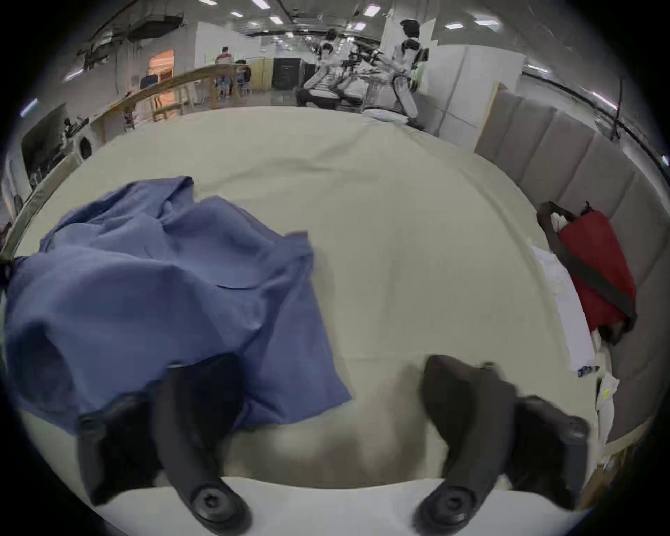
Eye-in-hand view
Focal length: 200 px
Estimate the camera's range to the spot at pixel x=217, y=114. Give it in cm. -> 45.6 centimeters.
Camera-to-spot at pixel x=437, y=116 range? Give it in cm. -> 210.4 centimeters.
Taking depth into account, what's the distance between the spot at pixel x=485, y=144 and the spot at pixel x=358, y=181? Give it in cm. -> 78.4 centimeters.
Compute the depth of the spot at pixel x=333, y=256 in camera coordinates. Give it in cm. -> 14.2 centimeters.
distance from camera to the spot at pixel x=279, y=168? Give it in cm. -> 21.1 centimeters.
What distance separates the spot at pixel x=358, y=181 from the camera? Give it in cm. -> 21.4 centimeters.
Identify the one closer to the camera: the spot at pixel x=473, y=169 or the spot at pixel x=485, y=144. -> The spot at pixel x=473, y=169.
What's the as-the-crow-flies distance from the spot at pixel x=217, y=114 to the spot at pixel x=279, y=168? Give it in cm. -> 57.5 centimeters.
